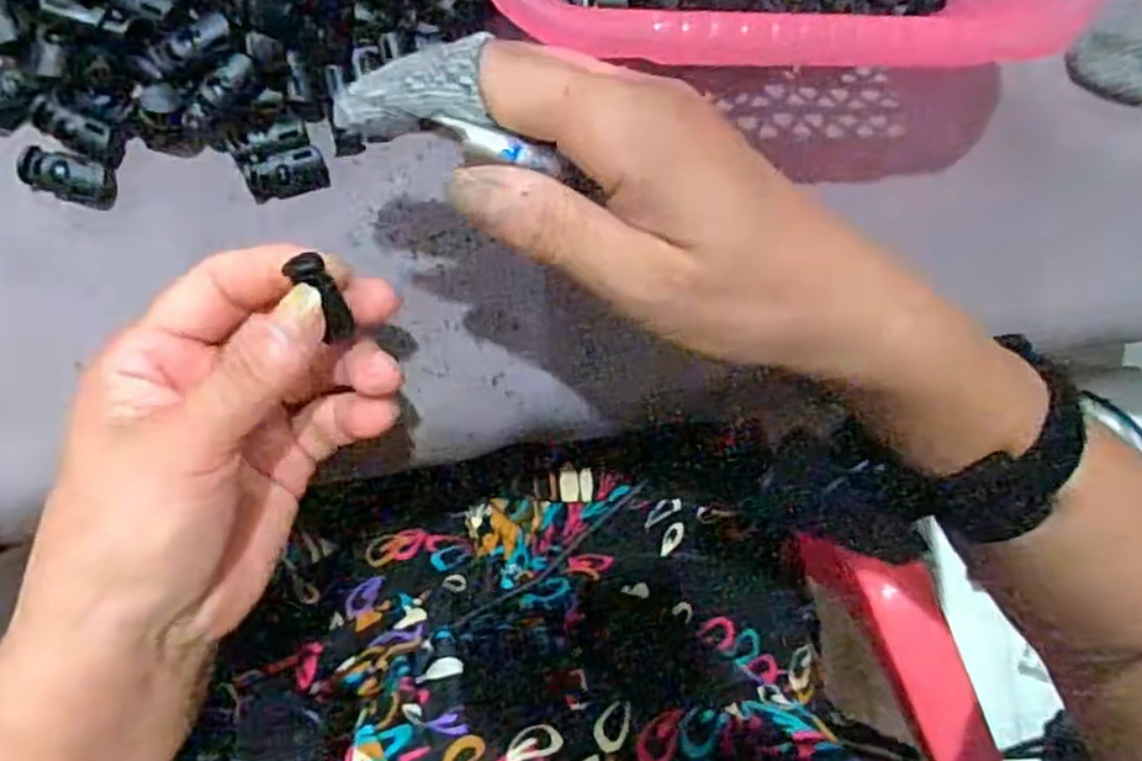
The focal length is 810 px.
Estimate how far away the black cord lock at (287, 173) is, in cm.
29.3
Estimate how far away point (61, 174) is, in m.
0.275
